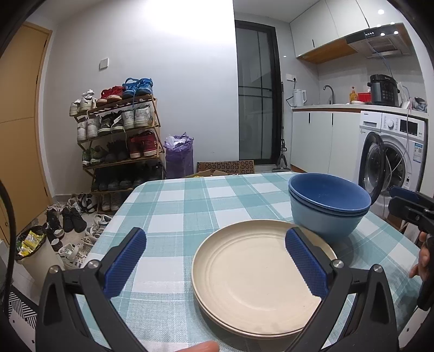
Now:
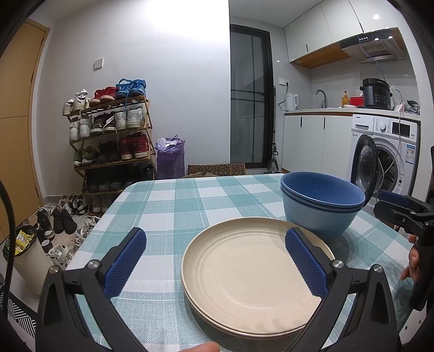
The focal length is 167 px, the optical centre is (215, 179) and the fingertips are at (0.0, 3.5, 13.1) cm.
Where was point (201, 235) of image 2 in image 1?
[211, 237]
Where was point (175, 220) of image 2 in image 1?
[184, 221]
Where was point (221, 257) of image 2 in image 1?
[230, 259]
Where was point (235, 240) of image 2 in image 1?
[243, 242]
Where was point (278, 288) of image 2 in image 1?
[282, 290]
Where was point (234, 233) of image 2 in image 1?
[243, 235]
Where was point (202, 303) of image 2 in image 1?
[210, 304]
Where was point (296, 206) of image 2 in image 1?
[302, 210]
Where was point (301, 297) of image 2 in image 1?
[303, 300]
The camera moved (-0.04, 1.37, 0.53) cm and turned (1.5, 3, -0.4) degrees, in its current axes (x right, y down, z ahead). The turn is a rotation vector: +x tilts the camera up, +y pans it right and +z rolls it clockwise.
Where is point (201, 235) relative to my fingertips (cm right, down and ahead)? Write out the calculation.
Same point in image 1: (211, 237)
Lens distortion: small
Corrected for the turn = (211, 237) rotated by (-1.5, -3, 0.4) degrees = (202, 242)
Shift in y = 242 - 235 = 7 px, too small to triangulate
Depth ≈ 22.9 cm
Right of the camera ≈ -2.1 cm
Down from the camera ≈ 7.9 cm
Offset = (right, down, depth) - fingertips = (-2.1, 7.9, 22.9) - (0.0, 3.5, 13.1) = (-2.1, 4.4, 9.8) cm
Between the fingers? no
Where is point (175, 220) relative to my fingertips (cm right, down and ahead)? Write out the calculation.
Same point in image 1: (184, 221)
Lens distortion: small
Corrected for the turn = (184, 221) rotated by (-1.5, -3, 0.4) degrees = (174, 226)
Shift in y = 226 - 220 = 6 px, too small to triangulate
Depth ≈ 34.8 cm
Right of the camera ≈ -8.8 cm
Down from the camera ≈ 8.7 cm
Offset = (right, down, depth) - fingertips = (-8.8, 8.7, 34.8) - (0.0, 3.5, 13.1) = (-8.8, 5.2, 21.7) cm
Between the fingers? no
